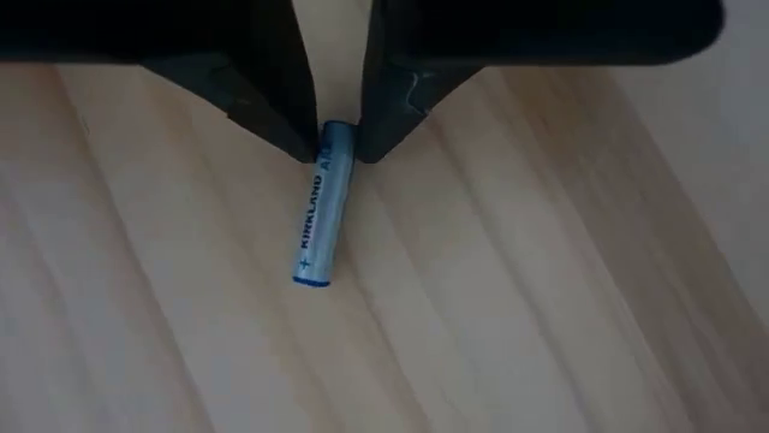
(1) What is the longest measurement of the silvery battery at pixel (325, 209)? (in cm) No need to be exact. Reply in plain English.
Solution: Roughly 4 centimetres at its longest.
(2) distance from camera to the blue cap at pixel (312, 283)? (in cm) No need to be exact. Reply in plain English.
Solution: 10 centimetres.
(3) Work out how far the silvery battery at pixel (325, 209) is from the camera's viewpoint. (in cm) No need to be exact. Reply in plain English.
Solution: The camera is 10 centimetres from the silvery battery at pixel (325, 209).
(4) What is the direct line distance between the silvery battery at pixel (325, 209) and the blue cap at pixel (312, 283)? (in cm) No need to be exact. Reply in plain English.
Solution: It's about 2 centimetres.
